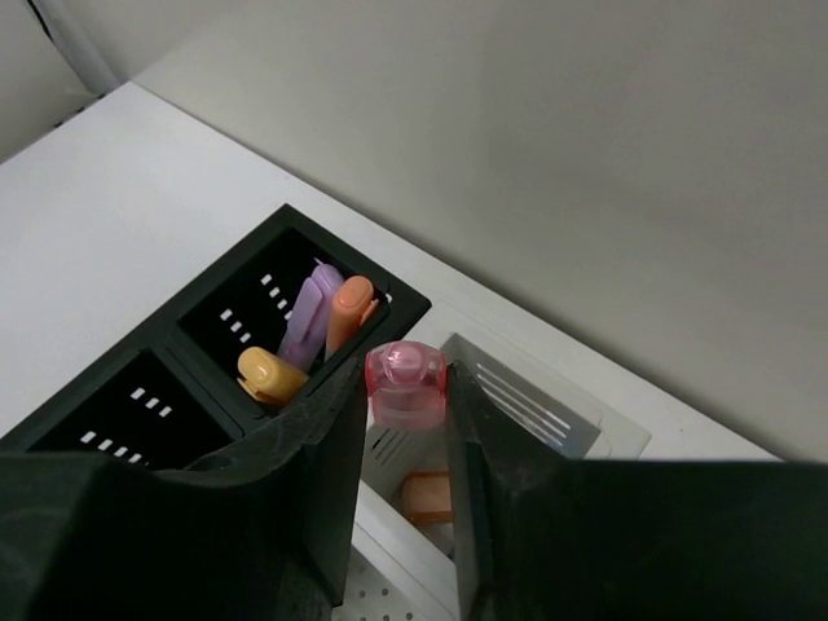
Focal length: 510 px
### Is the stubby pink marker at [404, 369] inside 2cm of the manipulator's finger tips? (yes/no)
Yes.

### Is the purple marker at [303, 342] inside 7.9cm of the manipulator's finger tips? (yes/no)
No.

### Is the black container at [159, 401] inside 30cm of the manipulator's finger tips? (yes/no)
Yes.

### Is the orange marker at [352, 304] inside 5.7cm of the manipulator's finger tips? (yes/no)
No.

